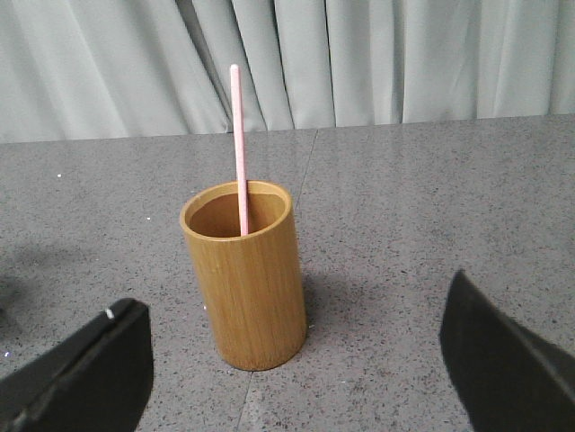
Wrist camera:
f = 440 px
The location of the cup near [248, 274]: how do I move the pink chopstick near [234, 71] there, using the camera's left/right, up/down and forward/back? (in inches) right by 0.5 in, then down by 5.9 in, then back by 1.4 in
Does the cup have a width below 7 in? (yes/no) yes
